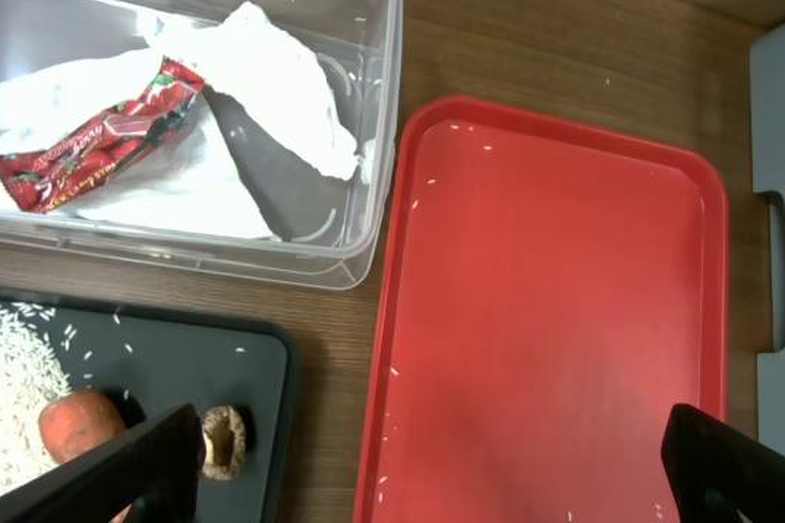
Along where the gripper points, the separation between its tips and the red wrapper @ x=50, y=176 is 19.8 cm.
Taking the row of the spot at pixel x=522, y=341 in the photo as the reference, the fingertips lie below it.
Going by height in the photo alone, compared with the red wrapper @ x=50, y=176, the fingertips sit lower.
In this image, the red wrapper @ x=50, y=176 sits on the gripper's left.
